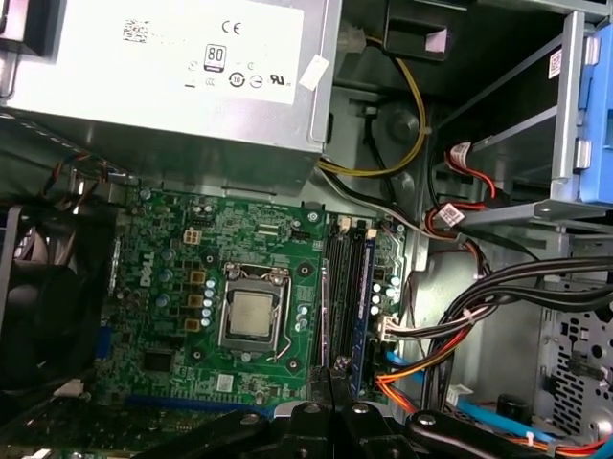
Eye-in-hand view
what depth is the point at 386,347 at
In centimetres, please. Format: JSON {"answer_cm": 29.1}
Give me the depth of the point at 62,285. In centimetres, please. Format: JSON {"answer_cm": 19.6}
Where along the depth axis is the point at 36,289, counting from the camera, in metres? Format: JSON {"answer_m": 0.172}
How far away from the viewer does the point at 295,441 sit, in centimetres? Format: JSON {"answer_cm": 8.8}
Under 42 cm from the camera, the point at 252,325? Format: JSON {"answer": true}
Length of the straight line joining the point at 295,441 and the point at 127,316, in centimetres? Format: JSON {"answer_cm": 24.2}
